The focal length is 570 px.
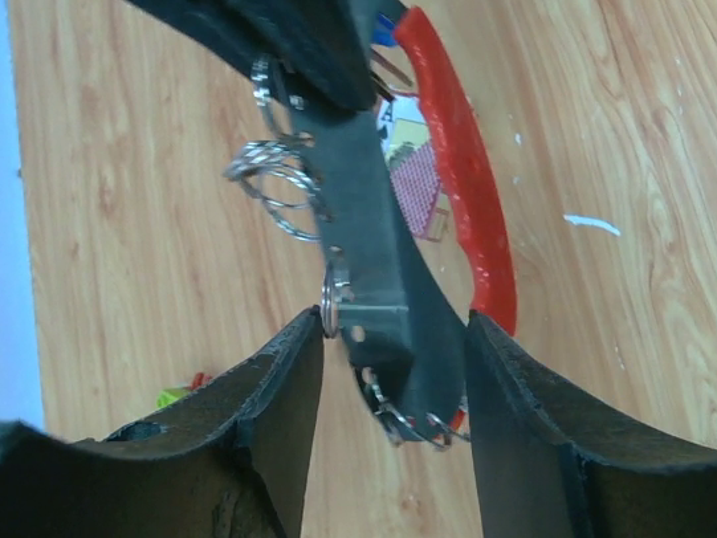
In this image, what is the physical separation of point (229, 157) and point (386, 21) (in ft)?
1.10

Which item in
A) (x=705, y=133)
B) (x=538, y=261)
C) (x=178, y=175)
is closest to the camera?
(x=705, y=133)

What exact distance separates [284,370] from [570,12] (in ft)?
1.06

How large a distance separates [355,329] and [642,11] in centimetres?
28.6

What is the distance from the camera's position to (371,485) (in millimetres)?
399

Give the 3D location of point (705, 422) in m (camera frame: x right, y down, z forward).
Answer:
(0.181, 0.080, 0.286)

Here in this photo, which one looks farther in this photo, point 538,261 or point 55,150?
point 55,150

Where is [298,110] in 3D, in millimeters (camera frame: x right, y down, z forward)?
(-15, -40, 145)

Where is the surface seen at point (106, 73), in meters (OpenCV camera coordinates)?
(-0.263, -0.205, 0.613)

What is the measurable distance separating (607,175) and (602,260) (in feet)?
0.16

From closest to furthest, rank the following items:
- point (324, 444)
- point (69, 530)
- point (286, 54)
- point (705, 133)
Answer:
point (69, 530), point (286, 54), point (705, 133), point (324, 444)

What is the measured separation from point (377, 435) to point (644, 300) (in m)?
0.20

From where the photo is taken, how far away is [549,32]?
1.131 feet

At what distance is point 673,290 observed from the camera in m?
0.30

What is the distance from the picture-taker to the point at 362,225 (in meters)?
0.15

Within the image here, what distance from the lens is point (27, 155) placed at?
695mm

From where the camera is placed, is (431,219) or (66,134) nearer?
(431,219)

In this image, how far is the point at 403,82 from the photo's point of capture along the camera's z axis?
374 mm

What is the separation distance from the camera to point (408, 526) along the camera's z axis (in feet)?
1.25

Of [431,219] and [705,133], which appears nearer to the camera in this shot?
[705,133]

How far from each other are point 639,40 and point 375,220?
10.08 inches

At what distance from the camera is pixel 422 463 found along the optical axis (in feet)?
1.24

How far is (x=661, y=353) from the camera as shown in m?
0.30
